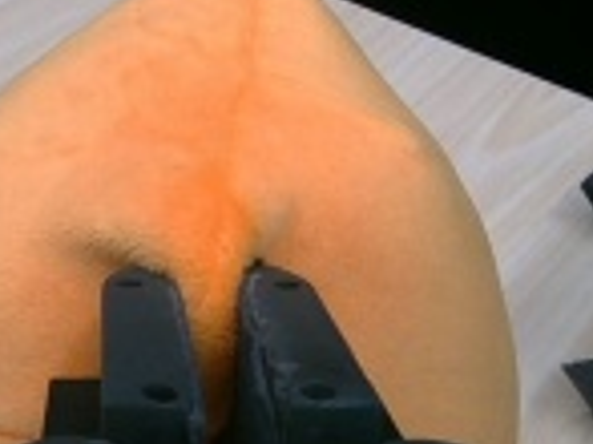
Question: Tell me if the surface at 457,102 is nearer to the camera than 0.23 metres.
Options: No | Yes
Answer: No

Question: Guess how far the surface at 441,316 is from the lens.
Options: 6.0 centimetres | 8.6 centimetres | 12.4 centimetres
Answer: 12.4 centimetres

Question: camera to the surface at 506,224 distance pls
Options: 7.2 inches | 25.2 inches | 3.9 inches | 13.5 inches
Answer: 13.5 inches

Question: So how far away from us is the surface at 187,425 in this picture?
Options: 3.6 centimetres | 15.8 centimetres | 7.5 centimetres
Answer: 7.5 centimetres

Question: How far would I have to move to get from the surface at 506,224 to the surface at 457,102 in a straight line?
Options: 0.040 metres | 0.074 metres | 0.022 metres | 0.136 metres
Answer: 0.074 metres

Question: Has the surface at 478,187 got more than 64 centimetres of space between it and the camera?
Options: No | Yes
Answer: No

